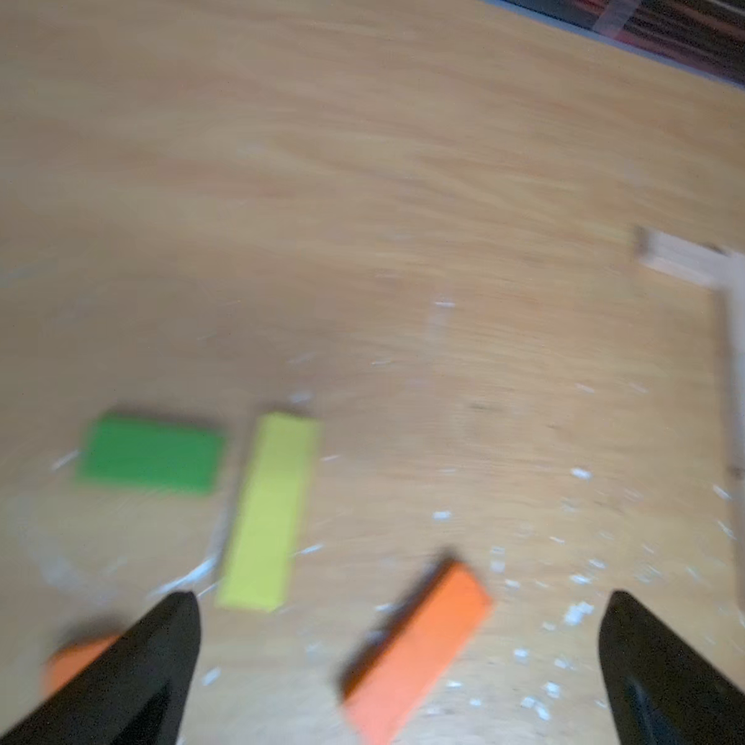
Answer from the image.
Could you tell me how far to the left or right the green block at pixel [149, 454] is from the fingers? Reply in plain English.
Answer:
Roughly 0.119 meters left.
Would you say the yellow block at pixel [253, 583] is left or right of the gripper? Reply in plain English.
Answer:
left
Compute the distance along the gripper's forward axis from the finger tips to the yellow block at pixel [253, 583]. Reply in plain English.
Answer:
About 0.079 meters along the axis.
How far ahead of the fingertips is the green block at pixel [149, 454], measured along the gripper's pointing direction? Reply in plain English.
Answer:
Approximately 0.107 meters.
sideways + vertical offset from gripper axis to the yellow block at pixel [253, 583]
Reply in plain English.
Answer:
You'd move 0.068 meters left and 0.091 meters down.
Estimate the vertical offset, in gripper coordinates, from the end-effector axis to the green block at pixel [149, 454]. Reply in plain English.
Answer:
It's 0.038 meters down.
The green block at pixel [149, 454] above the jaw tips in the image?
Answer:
Yes.
